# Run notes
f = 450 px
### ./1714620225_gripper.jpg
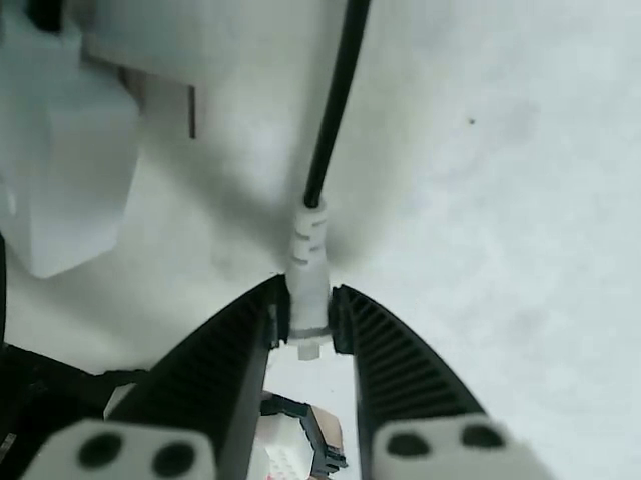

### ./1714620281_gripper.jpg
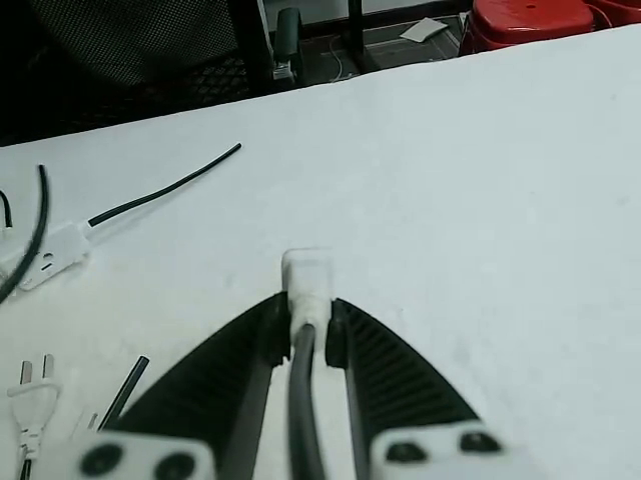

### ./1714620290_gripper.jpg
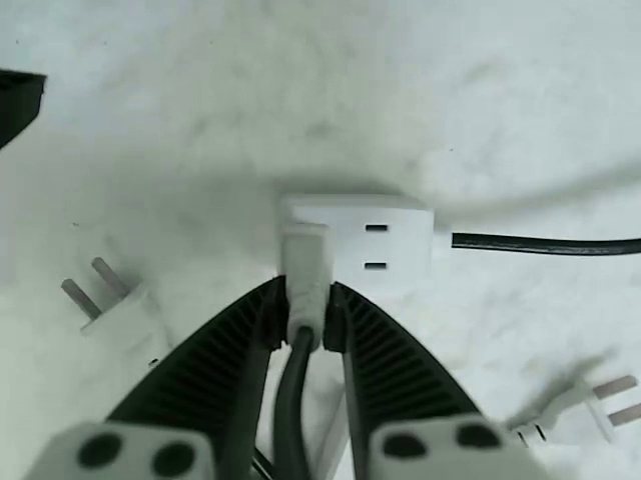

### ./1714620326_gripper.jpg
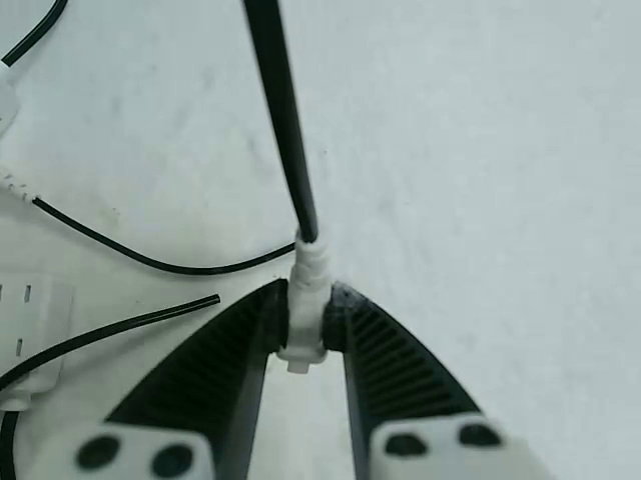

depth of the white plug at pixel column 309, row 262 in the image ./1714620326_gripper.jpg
11.7 cm
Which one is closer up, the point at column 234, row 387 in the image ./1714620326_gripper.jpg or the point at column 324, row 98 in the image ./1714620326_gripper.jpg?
the point at column 234, row 387 in the image ./1714620326_gripper.jpg
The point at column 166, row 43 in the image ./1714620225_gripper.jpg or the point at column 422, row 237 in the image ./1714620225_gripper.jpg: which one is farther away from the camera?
the point at column 422, row 237 in the image ./1714620225_gripper.jpg
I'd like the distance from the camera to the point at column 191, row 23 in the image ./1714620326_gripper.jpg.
24.1 cm
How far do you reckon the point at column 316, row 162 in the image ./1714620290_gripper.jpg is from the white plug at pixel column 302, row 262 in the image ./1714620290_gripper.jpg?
4.2 cm
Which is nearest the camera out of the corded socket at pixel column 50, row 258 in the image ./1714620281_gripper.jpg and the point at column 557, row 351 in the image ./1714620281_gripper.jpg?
the point at column 557, row 351 in the image ./1714620281_gripper.jpg
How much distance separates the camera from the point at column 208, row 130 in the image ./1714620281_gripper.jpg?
38.5 cm
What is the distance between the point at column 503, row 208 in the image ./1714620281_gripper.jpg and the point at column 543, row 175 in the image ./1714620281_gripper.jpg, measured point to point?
4.1 cm
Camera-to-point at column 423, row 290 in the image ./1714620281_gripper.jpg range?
25.4 cm
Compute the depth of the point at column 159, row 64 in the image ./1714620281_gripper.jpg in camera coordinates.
64.6 cm
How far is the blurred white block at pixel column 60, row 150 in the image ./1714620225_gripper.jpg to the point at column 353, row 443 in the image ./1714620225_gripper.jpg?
19.7 cm
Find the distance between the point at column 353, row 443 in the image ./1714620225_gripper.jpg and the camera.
22.4 cm
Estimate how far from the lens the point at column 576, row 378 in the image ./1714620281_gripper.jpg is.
21.3 cm
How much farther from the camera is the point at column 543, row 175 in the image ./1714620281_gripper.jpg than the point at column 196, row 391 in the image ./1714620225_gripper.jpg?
20.9 cm
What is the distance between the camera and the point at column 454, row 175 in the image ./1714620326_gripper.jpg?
21.7 cm
